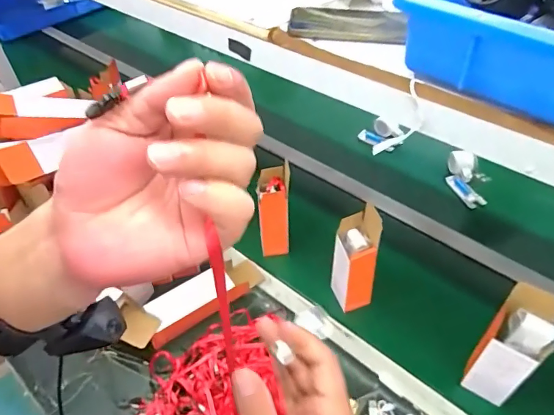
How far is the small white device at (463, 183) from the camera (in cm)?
105.2
